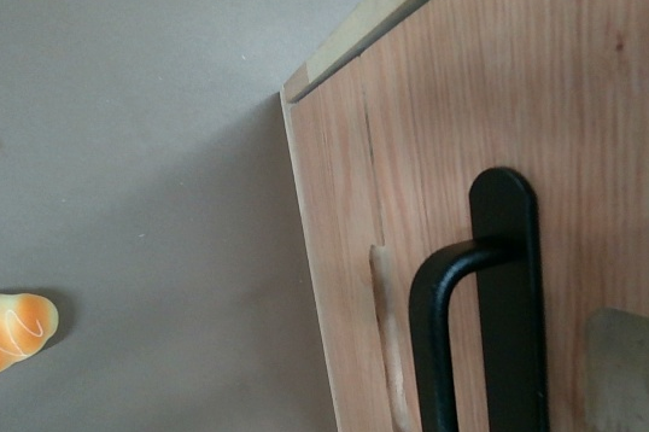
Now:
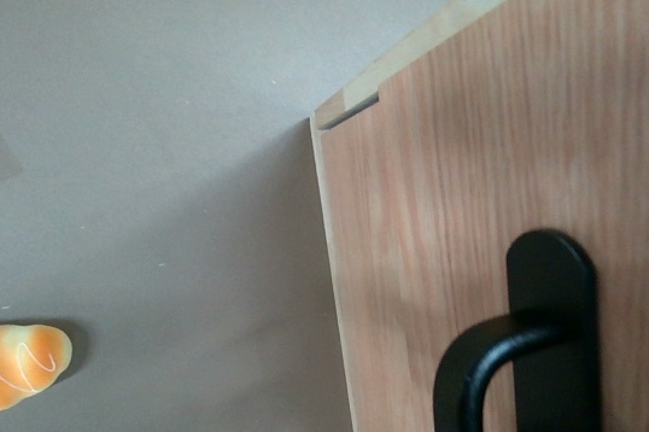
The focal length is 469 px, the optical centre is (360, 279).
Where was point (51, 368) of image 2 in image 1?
[39, 334]
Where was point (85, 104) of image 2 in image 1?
[60, 80]
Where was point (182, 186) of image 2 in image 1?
[159, 159]
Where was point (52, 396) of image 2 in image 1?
[40, 362]
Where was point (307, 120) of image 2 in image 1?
[277, 94]
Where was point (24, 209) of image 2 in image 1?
[6, 183]
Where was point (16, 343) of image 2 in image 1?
[4, 310]
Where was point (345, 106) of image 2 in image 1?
[309, 78]
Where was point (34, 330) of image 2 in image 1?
[21, 298]
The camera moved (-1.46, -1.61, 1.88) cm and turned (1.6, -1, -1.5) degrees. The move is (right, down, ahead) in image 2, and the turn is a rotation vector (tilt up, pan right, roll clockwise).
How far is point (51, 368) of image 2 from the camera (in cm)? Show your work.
Same point in image 1: (39, 334)
Lens distortion: small
Without the rotation = (39, 334) rotated by (-1.6, 1, 1.5) degrees = (48, 338)
Parallax in y = 338 − 368 = -30 px
Pixels from centre = 338 − 279 = 59 px
Depth = (focal length × move down − pixels from centre × move ahead) ÷ parallax = (469 × (-1.61) − 59 × 1.88) ÷ (-30) = (-755.09 − 110.92) ÷ (-30) = -866.01 ÷ (-30) = 28.9 cm
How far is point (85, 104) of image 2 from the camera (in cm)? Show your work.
Same point in image 1: (60, 80)
Lens distortion: small
Without the rotation = (60, 80) rotated by (-1.6, 1, 1.5) degrees = (80, 90)
Parallax in y = 90 − 104 = -14 px
Pixels from centre = 90 − 279 = -189 px
Depth = (focal length × move down − pixels from centre × move ahead) ÷ parallax = (469 × (-1.61) − (-189) × 1.88) ÷ (-14) = (-755.09 − (-355.32)) ÷ (-14) = -399.77 ÷ (-14) = 28.6 cm
